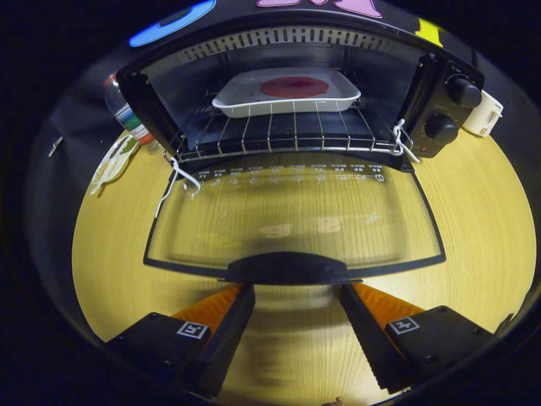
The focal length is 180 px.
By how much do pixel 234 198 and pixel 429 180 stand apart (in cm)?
24.1

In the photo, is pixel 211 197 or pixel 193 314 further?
pixel 211 197

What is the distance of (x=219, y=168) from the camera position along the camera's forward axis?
219mm

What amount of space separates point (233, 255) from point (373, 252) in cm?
12.9

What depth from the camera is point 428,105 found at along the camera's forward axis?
0.093 m

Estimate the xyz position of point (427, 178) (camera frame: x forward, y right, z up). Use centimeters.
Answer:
(16.4, 19.6, 3.8)

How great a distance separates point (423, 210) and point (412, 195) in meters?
0.024

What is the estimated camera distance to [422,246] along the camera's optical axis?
130 mm

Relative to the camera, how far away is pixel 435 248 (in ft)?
0.407

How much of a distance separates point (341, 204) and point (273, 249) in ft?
0.272

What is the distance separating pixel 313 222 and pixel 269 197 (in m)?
0.054

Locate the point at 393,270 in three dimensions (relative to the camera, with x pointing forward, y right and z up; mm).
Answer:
(122, 106, -70)

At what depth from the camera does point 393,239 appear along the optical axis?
141 millimetres

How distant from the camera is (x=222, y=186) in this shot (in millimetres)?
203

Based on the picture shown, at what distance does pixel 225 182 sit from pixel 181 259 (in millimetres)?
110

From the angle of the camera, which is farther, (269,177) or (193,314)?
(269,177)

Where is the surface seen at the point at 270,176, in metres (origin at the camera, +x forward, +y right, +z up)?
(0.201, -0.001, 0.034)

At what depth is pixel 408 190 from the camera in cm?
16.4

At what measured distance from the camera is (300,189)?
187 mm

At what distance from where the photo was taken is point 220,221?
18.1cm

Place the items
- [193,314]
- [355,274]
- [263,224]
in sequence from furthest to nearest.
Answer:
[263,224] > [355,274] > [193,314]

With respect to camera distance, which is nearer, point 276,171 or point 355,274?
point 355,274

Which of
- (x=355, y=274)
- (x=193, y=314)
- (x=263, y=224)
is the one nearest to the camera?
(x=193, y=314)
